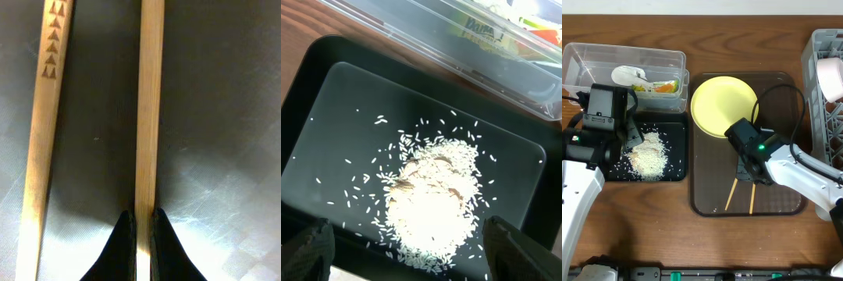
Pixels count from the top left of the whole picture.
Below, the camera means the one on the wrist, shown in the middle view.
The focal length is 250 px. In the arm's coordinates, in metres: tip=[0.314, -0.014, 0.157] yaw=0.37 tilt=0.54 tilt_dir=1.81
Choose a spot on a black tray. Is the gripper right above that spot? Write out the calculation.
Black tray: at (295, 156)
Spot straight below the gripper: (392, 187)
Error right in the image: about -0.097 m
Error up in the image: about 0.029 m
Image right, in the arm's axes = (cos(yaw), sin(yaw)) = (cos(0.37), sin(0.37)) = (0.932, 0.362)
Image up, in the arm's axes = (-sin(yaw), cos(yaw)) = (-0.362, 0.932)
Move = error right * image right + error up * image up = -0.097 * (0.932, 0.362) + 0.029 * (-0.362, 0.932) = (-0.101, -0.008) m
Target = tip + move = (0.314, -0.014) + (-0.101, -0.008) = (0.213, -0.022) m
Length of the move = sqrt((-0.101)^2 + (-0.008)^2) = 0.101 m
Lined up (within 0.02 m)? 0.101 >= 0.02, so no
